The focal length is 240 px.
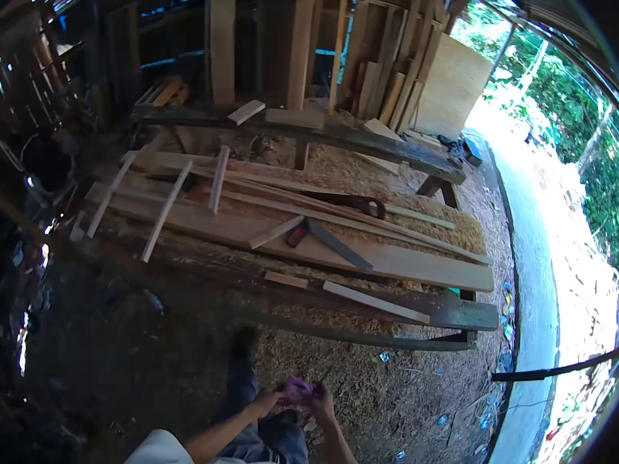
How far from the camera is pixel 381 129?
2114 mm

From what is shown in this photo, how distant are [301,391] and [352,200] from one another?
0.72 meters

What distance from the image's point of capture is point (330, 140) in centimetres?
130.1

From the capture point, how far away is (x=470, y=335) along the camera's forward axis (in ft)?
2.63

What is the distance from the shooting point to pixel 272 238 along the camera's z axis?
83.2 centimetres

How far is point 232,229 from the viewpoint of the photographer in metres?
0.84

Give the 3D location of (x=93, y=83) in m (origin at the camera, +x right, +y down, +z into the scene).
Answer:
(-2.607, -1.893, 1.574)

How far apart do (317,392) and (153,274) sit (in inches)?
44.30

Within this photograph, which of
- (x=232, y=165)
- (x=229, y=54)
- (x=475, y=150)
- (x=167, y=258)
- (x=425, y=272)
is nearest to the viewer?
(x=167, y=258)

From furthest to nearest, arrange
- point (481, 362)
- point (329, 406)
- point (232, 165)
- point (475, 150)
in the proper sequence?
1. point (475, 150)
2. point (481, 362)
3. point (232, 165)
4. point (329, 406)

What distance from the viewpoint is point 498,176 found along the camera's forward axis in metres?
2.41

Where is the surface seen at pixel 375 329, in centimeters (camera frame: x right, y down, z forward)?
(39.5, 55.8, 126.9)

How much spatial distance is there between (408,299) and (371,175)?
131.1 centimetres

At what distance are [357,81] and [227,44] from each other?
1.20 m

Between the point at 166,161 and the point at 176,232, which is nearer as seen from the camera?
the point at 176,232

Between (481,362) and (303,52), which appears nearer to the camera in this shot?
(481,362)

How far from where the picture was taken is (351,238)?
2.933 ft

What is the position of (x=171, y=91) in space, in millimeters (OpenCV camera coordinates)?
(-1273, -1360, 1700)

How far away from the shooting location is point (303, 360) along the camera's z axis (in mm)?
1185

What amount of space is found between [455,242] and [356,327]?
69.6 centimetres

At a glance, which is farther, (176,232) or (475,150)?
(475,150)

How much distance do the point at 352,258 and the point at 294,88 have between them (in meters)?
1.58

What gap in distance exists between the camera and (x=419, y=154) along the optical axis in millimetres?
1236
